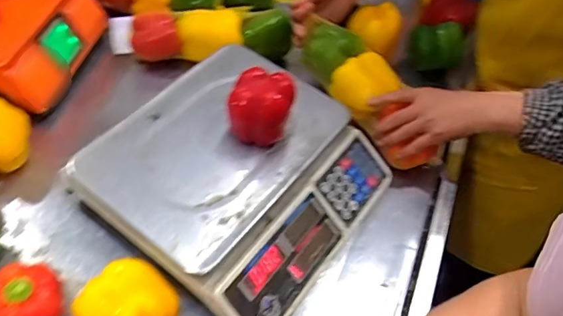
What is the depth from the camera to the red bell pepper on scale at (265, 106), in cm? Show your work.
Opposite edges: (260, 67), (260, 147)
Physical size parallel to the image plane ≈ 10.3 cm
Size in pixels = 147 - 67 = 80 px
Focal length ≈ 470 px
Depth = focal length × physical size / size in pixels = 470 × 10.3 / 80 = 60.5 cm
